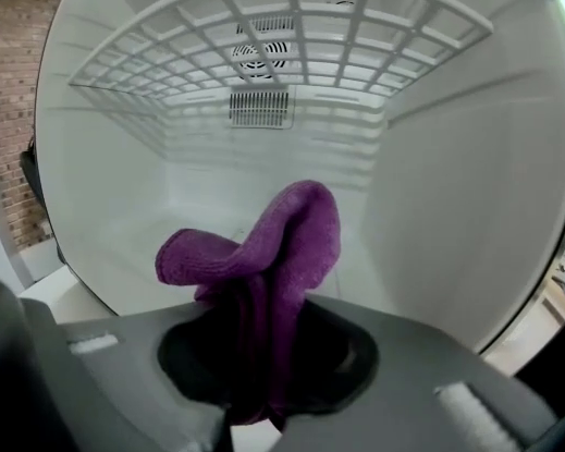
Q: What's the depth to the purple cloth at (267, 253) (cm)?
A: ~8.2 cm
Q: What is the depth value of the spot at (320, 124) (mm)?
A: ~198 mm
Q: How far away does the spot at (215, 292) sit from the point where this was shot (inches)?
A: ~3.5 in
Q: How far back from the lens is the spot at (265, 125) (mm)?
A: ~210 mm
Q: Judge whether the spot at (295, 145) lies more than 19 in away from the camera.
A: No
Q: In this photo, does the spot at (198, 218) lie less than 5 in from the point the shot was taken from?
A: No
